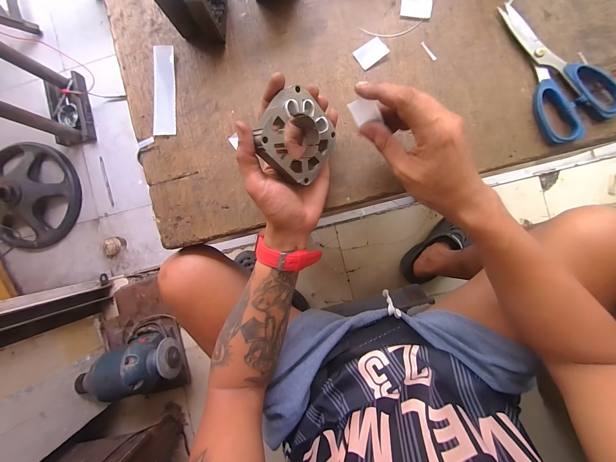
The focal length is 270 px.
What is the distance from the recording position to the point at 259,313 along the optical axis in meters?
0.331

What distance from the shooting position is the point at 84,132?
3.471 ft

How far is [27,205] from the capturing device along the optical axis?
106.9cm

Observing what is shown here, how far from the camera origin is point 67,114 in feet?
3.486

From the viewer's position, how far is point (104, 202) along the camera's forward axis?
1096 millimetres

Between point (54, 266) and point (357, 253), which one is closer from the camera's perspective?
point (357, 253)

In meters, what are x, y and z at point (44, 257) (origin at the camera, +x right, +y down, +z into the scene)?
(-1.117, 0.111, 1.140)

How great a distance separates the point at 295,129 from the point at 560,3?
13.74 inches

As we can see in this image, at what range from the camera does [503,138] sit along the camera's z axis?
12.79 inches

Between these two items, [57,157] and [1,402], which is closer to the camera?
[1,402]

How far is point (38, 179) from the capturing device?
111.2 cm

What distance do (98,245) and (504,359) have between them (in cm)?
134.9

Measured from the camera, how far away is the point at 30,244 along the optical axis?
109.9 centimetres

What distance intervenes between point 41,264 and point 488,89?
159.8 centimetres

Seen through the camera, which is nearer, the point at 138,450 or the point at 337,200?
the point at 337,200

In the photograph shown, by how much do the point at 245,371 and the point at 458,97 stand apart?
0.427 meters

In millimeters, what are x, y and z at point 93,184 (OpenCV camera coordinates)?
(-881, -192, 1102)

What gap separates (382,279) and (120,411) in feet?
3.192

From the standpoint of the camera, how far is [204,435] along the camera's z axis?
0.949ft

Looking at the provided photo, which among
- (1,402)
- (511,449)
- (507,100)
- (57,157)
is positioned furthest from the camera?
(57,157)

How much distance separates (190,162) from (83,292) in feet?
2.614

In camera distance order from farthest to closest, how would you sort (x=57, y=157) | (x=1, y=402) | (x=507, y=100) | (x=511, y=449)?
(x=57, y=157) > (x=1, y=402) > (x=507, y=100) > (x=511, y=449)

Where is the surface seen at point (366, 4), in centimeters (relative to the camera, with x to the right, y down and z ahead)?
(7.5, -28.7, 33.9)
